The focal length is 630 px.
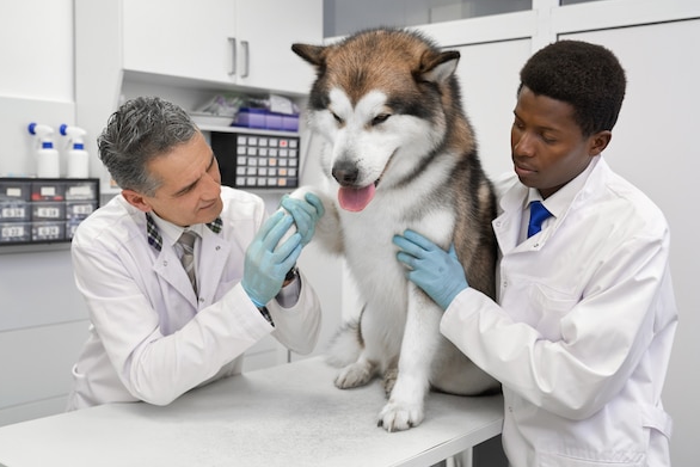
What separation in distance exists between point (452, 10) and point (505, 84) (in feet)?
1.54

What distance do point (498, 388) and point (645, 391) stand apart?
16.1 inches

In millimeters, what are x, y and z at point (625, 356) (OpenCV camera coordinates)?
(501, 224, 1134)

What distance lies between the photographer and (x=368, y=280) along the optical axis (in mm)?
1498

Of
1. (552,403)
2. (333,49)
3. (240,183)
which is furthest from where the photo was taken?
(240,183)

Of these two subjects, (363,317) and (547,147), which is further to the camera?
(363,317)

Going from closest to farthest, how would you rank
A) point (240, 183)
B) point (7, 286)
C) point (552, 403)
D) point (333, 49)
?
point (552, 403)
point (333, 49)
point (7, 286)
point (240, 183)

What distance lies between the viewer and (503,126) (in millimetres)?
2640

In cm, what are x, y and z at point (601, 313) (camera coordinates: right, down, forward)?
(46, 15, 114)

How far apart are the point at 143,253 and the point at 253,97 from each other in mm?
2126

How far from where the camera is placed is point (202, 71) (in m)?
2.95

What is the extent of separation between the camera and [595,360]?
114cm

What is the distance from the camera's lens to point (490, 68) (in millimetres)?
2655

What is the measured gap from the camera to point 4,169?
2575 mm

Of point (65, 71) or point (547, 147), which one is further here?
point (65, 71)

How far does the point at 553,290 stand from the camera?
4.18ft

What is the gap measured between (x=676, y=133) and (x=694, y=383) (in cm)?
88

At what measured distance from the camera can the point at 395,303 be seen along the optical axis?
149 centimetres

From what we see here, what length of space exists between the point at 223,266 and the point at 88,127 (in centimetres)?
155

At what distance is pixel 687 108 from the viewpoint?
215 centimetres

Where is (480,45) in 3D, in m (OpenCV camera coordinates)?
(0.56, -0.81, 2.68)

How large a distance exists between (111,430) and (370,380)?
655mm

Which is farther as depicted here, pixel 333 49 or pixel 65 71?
pixel 65 71
